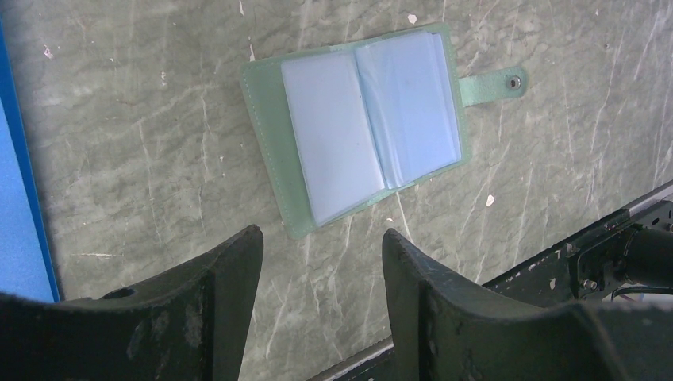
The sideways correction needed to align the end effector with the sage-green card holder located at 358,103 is 0.7 in right.
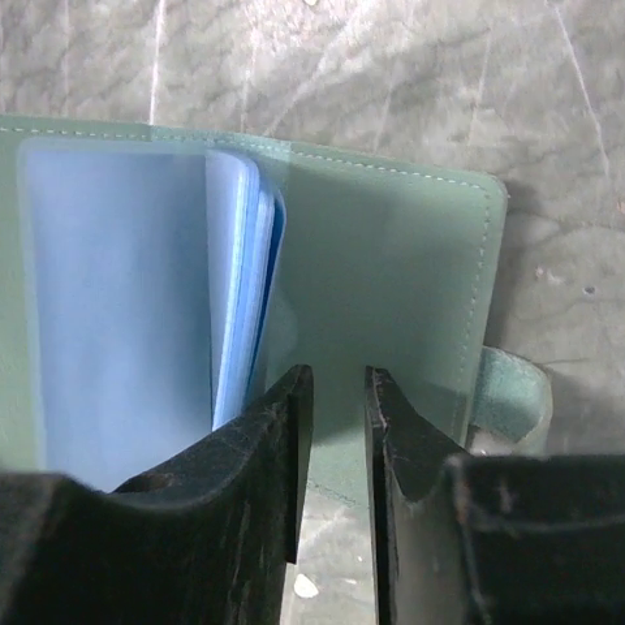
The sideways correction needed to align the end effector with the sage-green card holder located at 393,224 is 0.5 in right.
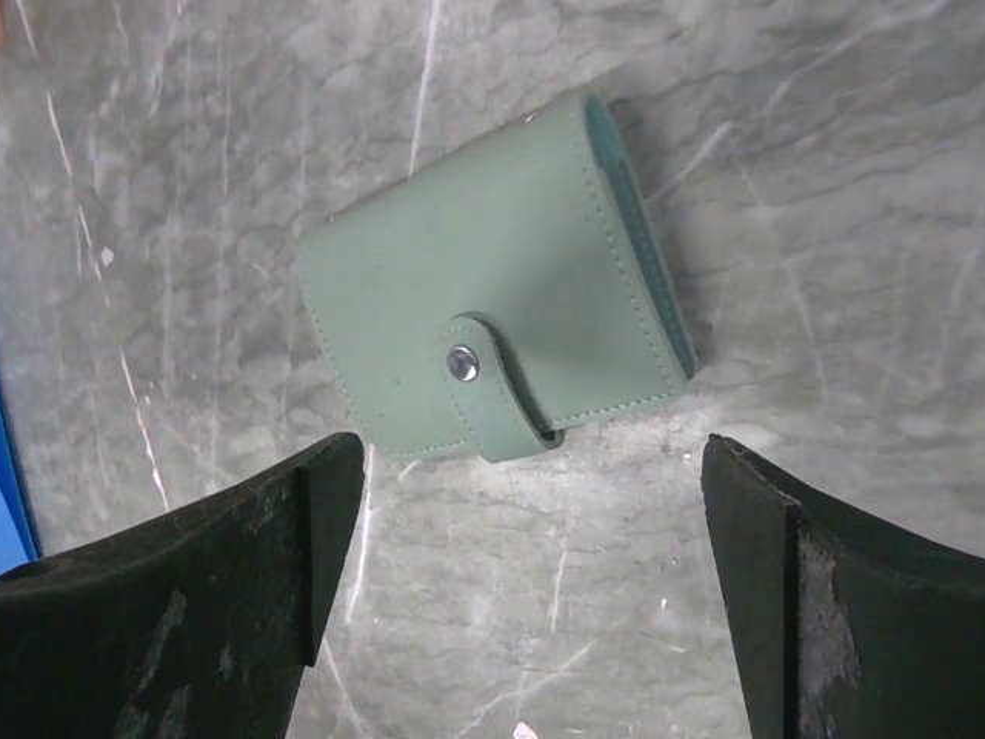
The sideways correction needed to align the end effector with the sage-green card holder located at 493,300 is 0.4 in left.
